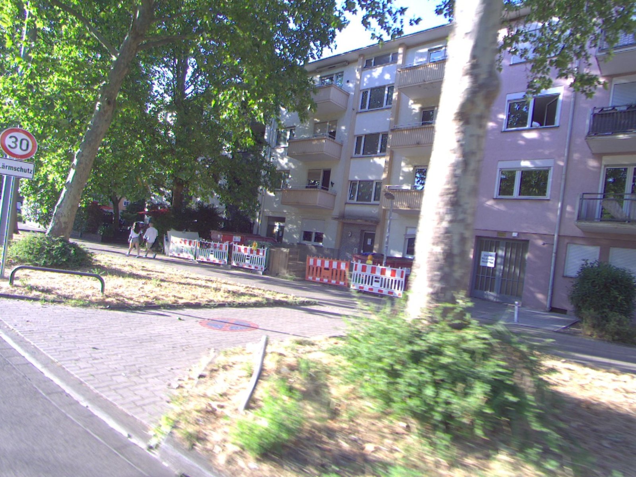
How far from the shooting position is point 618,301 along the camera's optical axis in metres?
10.8

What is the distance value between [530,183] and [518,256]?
5806mm

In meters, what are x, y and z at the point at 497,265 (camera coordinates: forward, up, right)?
(16.04, -1.10, 7.55)

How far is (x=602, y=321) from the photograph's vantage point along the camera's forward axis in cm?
1058

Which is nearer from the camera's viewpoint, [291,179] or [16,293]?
[16,293]

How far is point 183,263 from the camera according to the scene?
61.9 ft

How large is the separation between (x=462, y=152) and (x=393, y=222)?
16.2m

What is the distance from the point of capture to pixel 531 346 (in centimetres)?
806

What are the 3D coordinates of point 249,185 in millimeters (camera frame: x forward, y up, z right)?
(20059, 2587, -3430)

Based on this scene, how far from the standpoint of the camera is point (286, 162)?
2550 cm

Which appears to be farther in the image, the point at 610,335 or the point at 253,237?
the point at 253,237

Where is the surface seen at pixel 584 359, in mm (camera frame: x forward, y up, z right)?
(7199, -2256, 5144)

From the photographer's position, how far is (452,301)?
11.8ft

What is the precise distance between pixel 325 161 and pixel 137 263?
38.8 ft

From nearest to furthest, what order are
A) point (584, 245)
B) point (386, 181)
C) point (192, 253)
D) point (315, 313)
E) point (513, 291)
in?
point (315, 313) < point (584, 245) < point (513, 291) < point (386, 181) < point (192, 253)

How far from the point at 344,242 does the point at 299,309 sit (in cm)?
1210

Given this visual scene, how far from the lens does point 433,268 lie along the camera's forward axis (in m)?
3.60

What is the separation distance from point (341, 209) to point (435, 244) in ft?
58.9

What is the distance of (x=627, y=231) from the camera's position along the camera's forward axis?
39.8 ft

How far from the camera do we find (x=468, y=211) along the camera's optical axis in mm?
3572

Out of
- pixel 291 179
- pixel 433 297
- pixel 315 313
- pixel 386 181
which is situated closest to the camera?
pixel 433 297

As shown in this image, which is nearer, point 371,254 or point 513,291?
point 513,291

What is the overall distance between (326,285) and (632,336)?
980 centimetres
